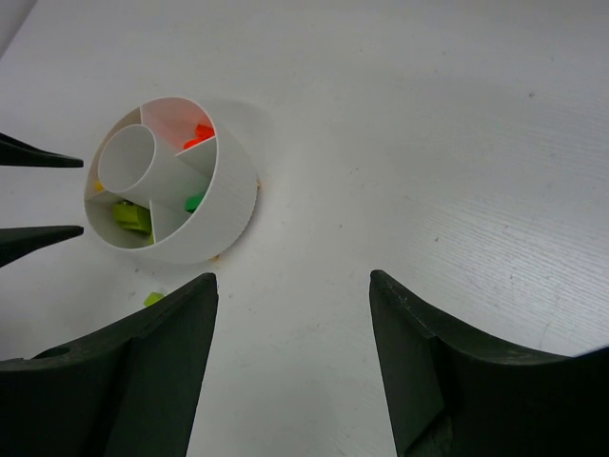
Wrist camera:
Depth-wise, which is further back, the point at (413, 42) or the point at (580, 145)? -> point at (413, 42)
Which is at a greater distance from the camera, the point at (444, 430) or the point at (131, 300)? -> point at (131, 300)
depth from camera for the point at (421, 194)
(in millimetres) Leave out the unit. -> 337
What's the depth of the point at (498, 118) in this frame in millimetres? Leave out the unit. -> 331
